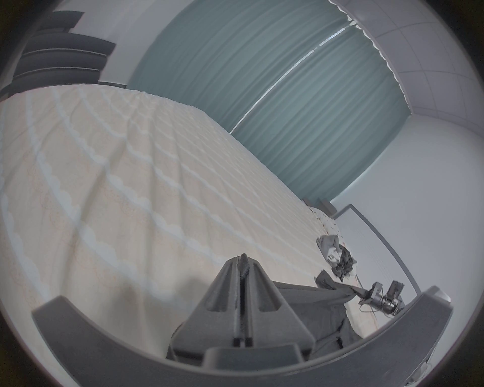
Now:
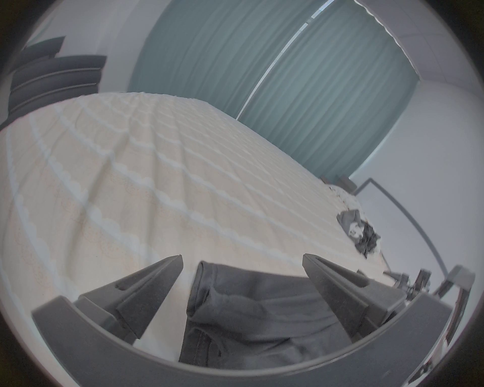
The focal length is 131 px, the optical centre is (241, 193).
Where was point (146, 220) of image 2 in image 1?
[143, 247]
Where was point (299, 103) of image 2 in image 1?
[292, 126]
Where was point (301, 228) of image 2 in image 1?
[285, 253]
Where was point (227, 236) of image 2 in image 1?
[220, 264]
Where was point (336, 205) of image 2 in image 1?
[316, 229]
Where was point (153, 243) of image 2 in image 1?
[152, 272]
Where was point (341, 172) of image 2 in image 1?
[323, 196]
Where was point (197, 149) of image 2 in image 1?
[194, 166]
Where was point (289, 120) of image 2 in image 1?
[280, 141]
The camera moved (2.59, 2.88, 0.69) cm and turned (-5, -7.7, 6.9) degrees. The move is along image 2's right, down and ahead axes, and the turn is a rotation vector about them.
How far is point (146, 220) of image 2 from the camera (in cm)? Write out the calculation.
Same point in image 1: (143, 247)
Lens distortion: too large to triangulate
Depth ≈ 13.0 cm
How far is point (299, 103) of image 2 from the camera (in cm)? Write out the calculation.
Same point in image 1: (292, 126)
Lens distortion: too large to triangulate
Depth ≈ 117.9 cm
